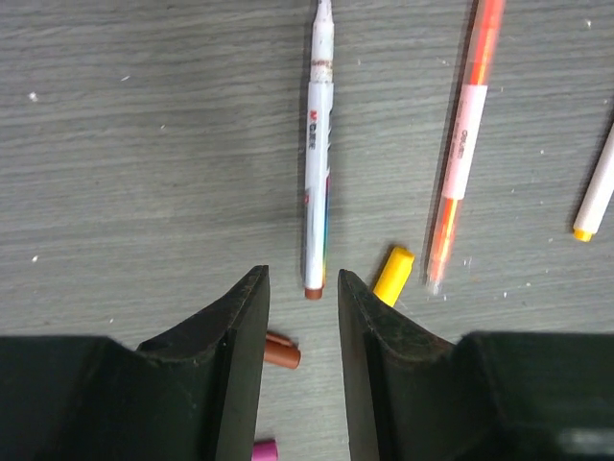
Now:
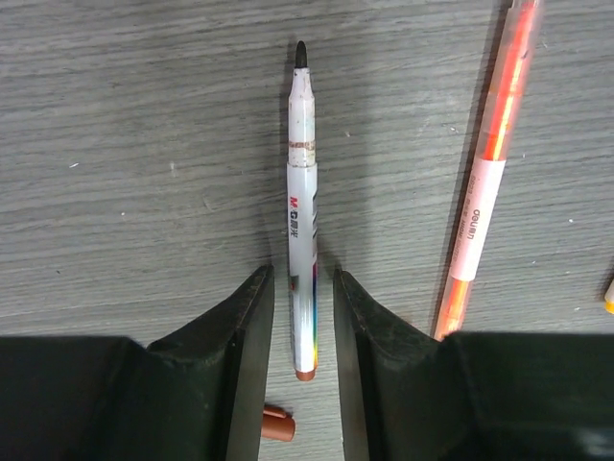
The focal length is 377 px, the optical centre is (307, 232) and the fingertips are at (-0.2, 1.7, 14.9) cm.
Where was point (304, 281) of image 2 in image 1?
[318, 192]
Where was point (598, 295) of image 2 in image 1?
[567, 226]
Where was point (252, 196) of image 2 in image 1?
[276, 115]
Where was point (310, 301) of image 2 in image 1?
[322, 212]
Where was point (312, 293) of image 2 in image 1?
[324, 207]
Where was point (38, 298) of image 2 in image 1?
[75, 210]
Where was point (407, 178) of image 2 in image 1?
[406, 104]
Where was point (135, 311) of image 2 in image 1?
[163, 227]
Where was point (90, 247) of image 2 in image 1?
[129, 158]
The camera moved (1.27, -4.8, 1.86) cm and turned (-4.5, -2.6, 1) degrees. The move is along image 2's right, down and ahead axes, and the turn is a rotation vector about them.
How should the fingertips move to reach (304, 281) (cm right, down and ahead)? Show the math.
Match in image 1: (318, 192)
Lens distortion: small
Without the rotation = (318, 192) rotated by (4.5, 2.6, -1) degrees = (334, 161)
Shift in y = 161 − 281 = -120 px
Pixels from centre = 161 − 232 = -71 px
Depth = (focal length × move down − pixels from centre × move ahead) / shift = (377 × (-4.8) − (-71) × 1.86) / (-120) = (-1809.6 − (-132.06)) / (-120) = -1677.54 / (-120) = 14.0 cm
Right of the camera = (x − centre x) × depth / focal length = (304 − 307) × 14.0 / 377 = -0.1 cm
Down from the camera = (y − centre y) × depth / focal length = (281 − 232) × 14.0 / 377 = 1.8 cm
Offset = (right, down, depth) − fingertips = (-0.1, 1.8, 14.0) − (-0.2, 1.7, 14.9) = (0.1, 0.1, -0.9) cm
Between the fingers? yes
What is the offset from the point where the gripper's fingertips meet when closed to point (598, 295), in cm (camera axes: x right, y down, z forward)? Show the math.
Match in image 1: (567, 226)
Lens distortion: small
Without the rotation = (567, 226) rotated by (4.5, 2.6, -1) degrees = (594, 191)
Shift in y = 191 − 295 = -104 px
Pixels from centre = 191 − 232 = -41 px
Depth = (focal length × move down − pixels from centre × move ahead) / shift = (377 × (-4.8) − (-41) × 1.86) / (-104) = (-1809.6 − (-76.26)) / (-104) = -1733.34 / (-104) = 16.7 cm
Right of the camera ≈ 13.1 cm
Down from the camera ≈ 2.8 cm
Offset = (right, down, depth) − fingertips = (13.1, 2.8, 16.7) − (-0.2, 1.7, 14.9) = (13.3, 1.1, 1.8) cm
Between the fingers? no
